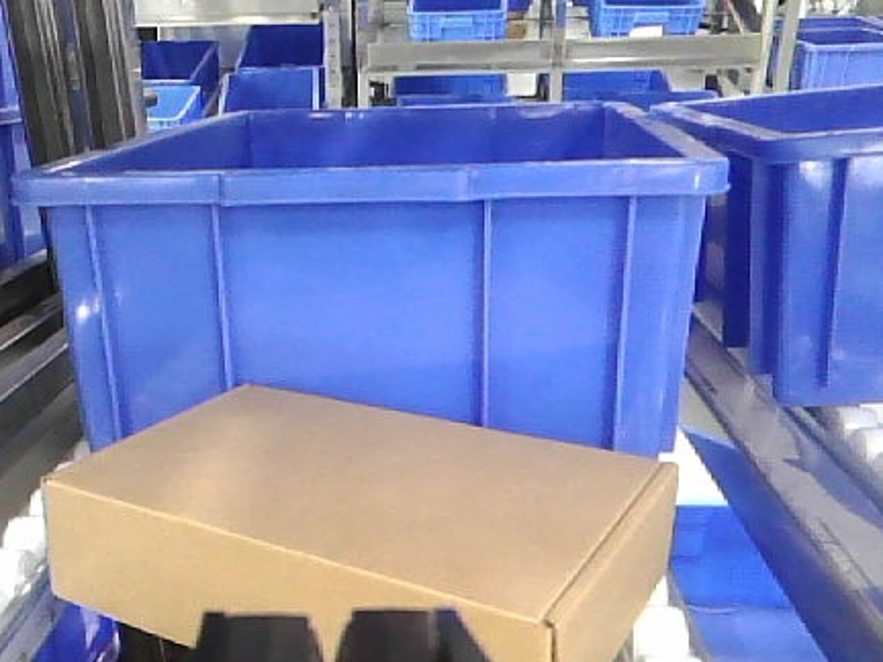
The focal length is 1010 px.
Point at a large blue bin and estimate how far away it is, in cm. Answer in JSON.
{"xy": [370, 272], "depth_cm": 49.6}
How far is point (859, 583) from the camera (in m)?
0.401
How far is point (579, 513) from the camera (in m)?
0.391
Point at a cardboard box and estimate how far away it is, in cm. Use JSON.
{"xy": [348, 532], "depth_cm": 38.1}
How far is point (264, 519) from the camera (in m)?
0.391
